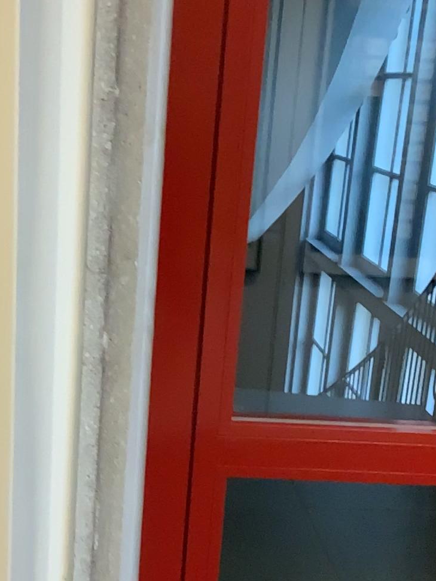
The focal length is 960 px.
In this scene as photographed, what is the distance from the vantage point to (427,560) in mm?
3462

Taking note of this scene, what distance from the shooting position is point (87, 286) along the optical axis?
52.9 inches

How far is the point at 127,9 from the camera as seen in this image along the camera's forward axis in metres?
1.28

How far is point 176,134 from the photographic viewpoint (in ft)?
4.53

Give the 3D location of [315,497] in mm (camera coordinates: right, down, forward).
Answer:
(394, 836, 3832)

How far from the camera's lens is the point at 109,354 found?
1.36m

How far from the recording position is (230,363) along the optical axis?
153 centimetres

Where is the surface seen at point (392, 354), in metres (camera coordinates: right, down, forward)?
(0.79, 0.29, 4.37)

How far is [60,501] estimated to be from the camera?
142cm

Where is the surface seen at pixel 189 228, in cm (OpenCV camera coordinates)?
(-4, -9, 141)

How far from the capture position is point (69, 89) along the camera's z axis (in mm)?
1293

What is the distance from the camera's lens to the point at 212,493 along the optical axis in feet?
5.01
